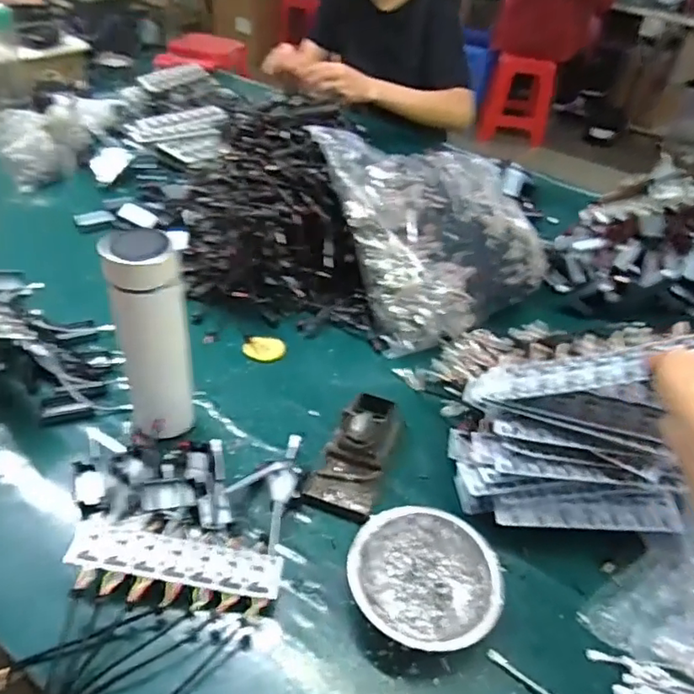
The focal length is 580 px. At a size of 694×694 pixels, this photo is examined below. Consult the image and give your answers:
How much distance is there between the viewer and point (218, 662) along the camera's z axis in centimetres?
46.5

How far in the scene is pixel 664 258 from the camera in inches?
31.79

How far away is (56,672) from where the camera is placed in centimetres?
44.0

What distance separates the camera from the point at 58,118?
3.343ft

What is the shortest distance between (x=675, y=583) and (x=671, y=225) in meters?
0.496

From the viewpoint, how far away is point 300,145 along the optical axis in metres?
0.781

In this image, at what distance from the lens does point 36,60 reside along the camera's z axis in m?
1.279

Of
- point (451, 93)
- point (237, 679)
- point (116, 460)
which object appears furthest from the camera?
point (451, 93)

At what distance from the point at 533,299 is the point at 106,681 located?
74.0cm

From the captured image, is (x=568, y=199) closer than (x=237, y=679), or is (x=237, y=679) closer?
(x=237, y=679)

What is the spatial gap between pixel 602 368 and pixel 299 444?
311mm

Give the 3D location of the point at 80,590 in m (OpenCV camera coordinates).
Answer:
(-0.215, 0.197, 0.468)

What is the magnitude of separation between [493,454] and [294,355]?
0.313 meters

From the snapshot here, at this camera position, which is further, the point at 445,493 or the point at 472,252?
the point at 472,252

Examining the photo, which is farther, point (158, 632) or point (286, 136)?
point (286, 136)

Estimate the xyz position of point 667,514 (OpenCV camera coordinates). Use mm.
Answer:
(308, 160, 556)

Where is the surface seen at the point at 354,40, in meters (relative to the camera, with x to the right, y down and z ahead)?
(0.017, -0.731, 1.380)

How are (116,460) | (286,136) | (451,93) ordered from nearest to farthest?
1. (116,460)
2. (286,136)
3. (451,93)

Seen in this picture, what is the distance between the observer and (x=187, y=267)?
820 mm

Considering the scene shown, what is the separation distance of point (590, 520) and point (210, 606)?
14.15 inches

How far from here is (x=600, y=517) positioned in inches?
21.92

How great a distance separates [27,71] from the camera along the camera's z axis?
1.262 m

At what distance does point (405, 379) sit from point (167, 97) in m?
0.912
